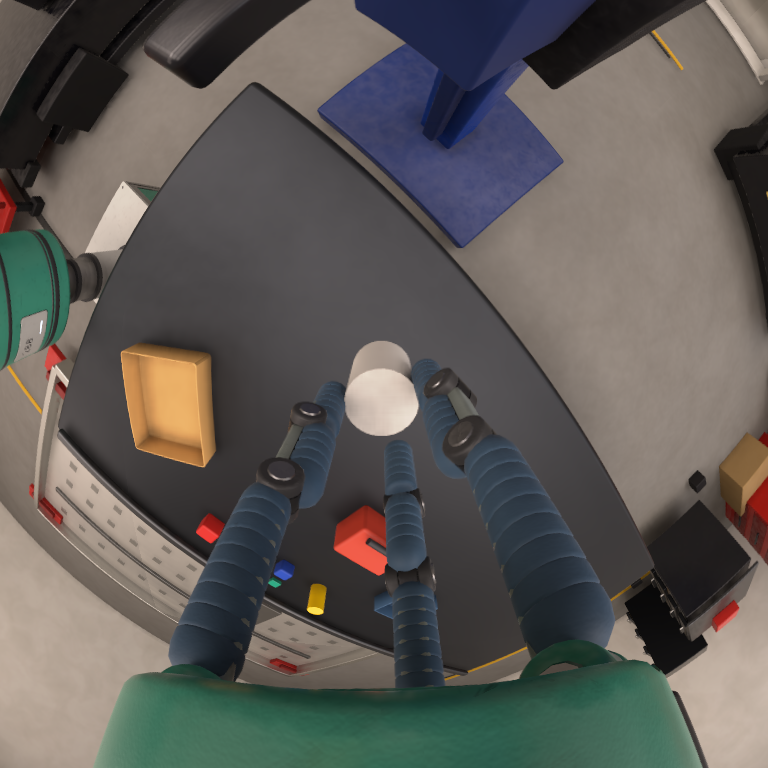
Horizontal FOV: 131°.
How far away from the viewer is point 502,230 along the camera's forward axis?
1243 mm

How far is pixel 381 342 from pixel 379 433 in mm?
58

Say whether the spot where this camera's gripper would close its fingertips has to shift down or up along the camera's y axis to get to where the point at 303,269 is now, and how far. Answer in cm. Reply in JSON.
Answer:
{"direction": "up", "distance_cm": 20.1}

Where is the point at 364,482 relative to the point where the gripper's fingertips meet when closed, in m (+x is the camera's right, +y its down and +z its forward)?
(-0.041, 0.184, 0.500)

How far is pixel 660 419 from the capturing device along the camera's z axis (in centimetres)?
160.8

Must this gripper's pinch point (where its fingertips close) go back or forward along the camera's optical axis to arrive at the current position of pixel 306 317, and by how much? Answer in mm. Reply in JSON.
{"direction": "forward", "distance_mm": 371}

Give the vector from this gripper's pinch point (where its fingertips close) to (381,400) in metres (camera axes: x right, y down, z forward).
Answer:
(-0.002, -0.010, -0.005)

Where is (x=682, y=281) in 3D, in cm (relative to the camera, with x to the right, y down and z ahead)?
(165.8, -56.9, 128.1)

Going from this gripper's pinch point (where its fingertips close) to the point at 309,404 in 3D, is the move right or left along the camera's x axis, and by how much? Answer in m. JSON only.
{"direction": "left", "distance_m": 0.032}

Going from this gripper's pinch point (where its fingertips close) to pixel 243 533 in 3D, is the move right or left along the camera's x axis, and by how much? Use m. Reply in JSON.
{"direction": "left", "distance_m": 0.035}

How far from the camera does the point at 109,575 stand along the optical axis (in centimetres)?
193.6

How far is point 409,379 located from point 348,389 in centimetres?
2.9

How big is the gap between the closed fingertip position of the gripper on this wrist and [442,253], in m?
0.413

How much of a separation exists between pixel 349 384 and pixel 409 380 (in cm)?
2.8

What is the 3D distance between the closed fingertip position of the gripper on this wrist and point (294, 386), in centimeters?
44.8

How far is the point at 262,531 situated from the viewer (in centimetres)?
7.5

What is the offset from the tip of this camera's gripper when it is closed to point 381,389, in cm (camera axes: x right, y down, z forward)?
(-0.2, -1.5, -0.7)

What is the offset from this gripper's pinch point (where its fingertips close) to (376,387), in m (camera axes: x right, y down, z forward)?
(-0.005, -0.016, -0.008)

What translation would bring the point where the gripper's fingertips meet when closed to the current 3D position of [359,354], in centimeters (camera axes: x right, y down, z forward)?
(-1.5, -3.4, 2.7)

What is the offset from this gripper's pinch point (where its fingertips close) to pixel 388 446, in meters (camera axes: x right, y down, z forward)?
(0.001, 0.017, 0.016)
